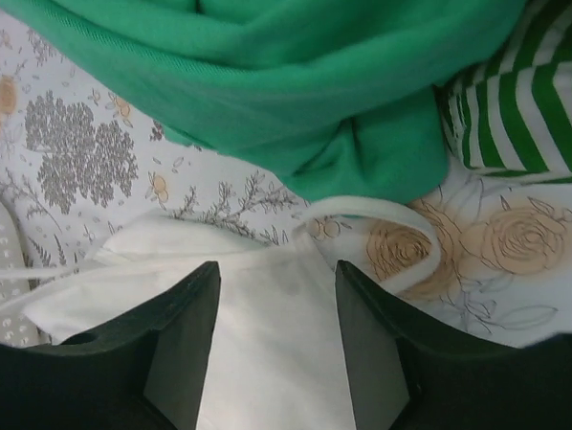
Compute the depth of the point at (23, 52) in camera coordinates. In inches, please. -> roughly 11.0 in
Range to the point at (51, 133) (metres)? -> roughly 0.279 m
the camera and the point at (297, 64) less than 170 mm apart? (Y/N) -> Y
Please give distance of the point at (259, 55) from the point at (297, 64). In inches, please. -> roughly 0.4 in
